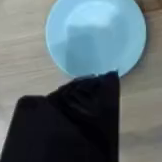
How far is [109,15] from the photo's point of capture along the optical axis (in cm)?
41.3

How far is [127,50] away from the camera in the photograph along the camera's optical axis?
1.375 ft

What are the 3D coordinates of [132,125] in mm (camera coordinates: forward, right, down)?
(444, 63, 54)

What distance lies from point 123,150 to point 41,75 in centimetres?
13.5

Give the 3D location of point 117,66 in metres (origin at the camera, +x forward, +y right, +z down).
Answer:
(0.424, 0.043, -0.017)

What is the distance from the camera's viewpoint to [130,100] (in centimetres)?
43.7

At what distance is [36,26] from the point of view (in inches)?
16.76

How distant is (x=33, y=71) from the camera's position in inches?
17.18

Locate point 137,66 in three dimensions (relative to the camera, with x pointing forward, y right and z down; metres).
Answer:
(0.429, 0.068, -0.017)

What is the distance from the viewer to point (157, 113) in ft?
1.441

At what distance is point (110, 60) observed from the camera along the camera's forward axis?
42.5cm

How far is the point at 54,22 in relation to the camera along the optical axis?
41.7 cm

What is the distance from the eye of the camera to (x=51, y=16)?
0.415m

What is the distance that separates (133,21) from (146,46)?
3.5cm

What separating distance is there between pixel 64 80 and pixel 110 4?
105mm
